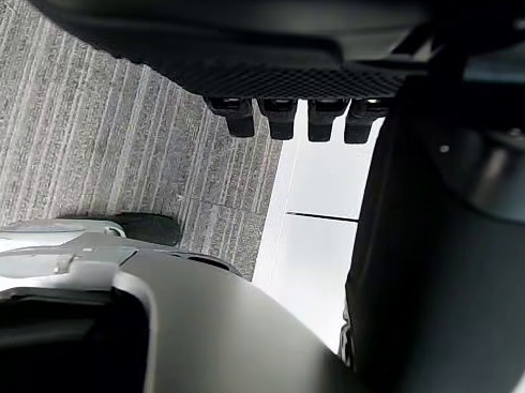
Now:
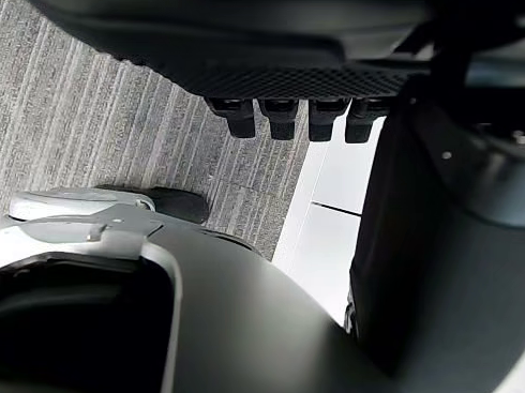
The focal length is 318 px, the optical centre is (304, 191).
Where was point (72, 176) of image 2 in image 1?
[31, 208]
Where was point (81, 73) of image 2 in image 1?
[36, 102]
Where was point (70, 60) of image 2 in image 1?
[22, 90]
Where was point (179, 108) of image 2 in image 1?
[141, 130]
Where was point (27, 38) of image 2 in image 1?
out of view
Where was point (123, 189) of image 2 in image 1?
[87, 217]
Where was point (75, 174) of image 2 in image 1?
[34, 206]
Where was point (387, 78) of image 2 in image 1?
on the gripper
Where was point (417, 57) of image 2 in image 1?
on the gripper
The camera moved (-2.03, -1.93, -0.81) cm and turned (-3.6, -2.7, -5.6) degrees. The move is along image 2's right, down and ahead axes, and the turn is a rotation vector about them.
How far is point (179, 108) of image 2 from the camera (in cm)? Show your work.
Match in image 1: (141, 130)
Lens distortion: small
Without the rotation = (141, 130) rotated by (3.6, 2.7, 5.6) degrees = (165, 96)
Parallax in x = 165 - 179 = -14 px
Pixels from centre = 165 - 304 = -139 px
Depth = (focal length * move right - pixels from centre * move ahead) / parallax = (318 * (-2.03) - (-139) * (-0.81)) / (-14) = (-645.54 - 112.59) / (-14) = -758.13 / (-14) = 54.2 cm
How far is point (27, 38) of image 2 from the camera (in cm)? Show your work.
Match in image 1: out of view, so can't triangulate
Estimated depth ≈ 45.5 cm
